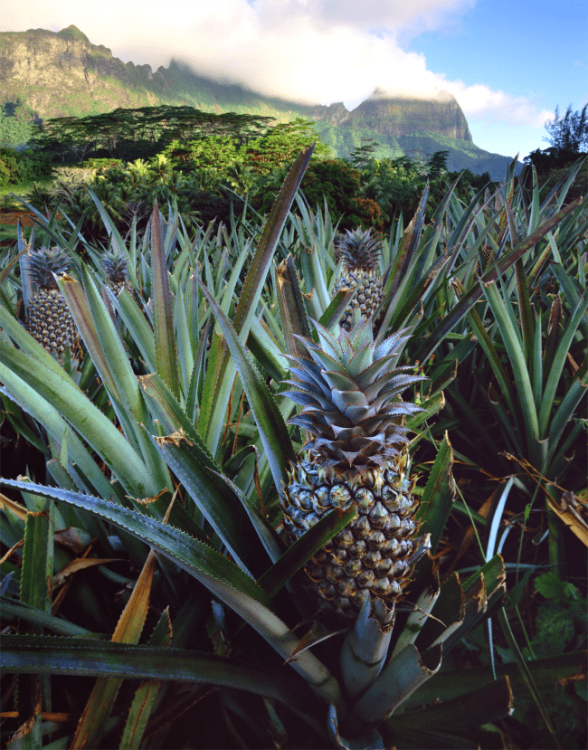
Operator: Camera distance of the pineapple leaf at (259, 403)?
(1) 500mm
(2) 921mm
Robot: (1)
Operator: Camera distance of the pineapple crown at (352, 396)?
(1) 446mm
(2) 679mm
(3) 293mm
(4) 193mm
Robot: (1)
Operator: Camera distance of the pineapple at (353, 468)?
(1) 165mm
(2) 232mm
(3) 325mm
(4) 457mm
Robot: (4)
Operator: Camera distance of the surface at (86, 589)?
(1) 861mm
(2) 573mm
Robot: (2)
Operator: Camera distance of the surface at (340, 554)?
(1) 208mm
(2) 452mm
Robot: (2)
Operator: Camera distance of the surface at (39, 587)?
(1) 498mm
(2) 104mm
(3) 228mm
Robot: (1)
